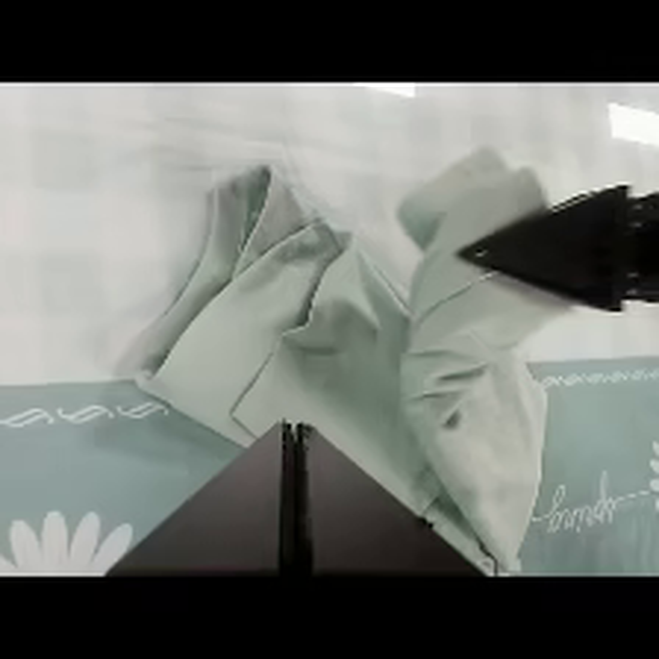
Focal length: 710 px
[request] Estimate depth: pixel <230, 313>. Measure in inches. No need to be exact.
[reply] 19 inches
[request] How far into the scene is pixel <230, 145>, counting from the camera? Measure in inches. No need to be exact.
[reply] 19 inches
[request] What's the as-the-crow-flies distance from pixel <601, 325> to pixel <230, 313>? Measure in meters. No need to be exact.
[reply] 0.40 meters
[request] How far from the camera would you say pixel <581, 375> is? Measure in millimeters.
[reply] 651 millimeters
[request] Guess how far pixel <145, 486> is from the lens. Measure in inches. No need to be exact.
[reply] 16 inches
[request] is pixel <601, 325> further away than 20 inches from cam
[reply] Yep
